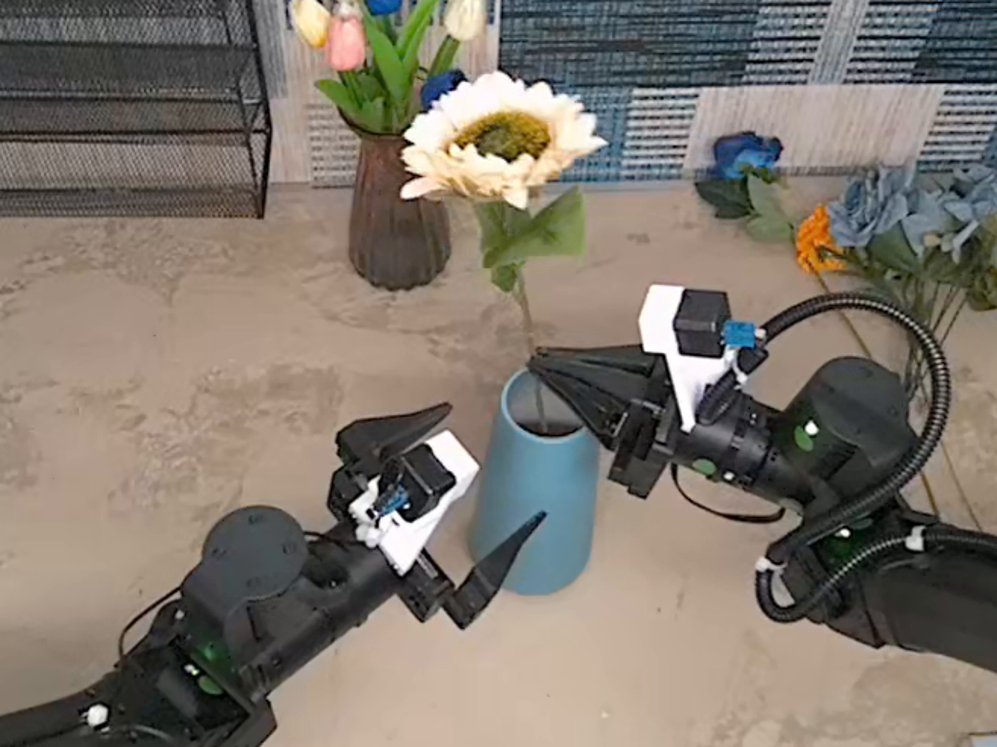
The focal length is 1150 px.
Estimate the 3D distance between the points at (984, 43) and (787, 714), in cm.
70.8
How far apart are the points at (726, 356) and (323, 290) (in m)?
0.558
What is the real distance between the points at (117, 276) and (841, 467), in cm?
76.0
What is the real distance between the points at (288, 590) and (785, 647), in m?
0.491
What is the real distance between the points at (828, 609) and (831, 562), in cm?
2.8
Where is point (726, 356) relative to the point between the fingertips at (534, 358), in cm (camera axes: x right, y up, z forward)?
10.4, 0.5, -9.0
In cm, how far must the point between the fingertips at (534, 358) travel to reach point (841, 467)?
20.4
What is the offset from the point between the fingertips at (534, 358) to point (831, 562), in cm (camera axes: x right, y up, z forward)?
16.6, -11.6, -8.6
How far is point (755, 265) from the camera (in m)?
1.184
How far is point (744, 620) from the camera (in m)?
0.932
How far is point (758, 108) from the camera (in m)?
1.225
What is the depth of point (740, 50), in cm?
116.7
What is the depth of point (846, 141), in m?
1.263
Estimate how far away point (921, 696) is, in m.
0.894
